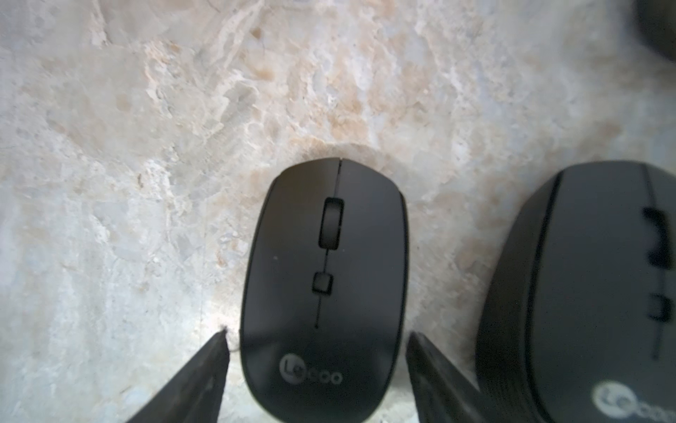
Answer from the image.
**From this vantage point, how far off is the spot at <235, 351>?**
11.3 cm

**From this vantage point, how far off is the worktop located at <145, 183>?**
11.6 cm

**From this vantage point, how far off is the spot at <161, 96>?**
11.4 cm

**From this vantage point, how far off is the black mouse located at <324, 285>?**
8.1 cm

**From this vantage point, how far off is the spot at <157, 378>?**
11.9 cm

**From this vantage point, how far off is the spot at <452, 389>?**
6.6 cm

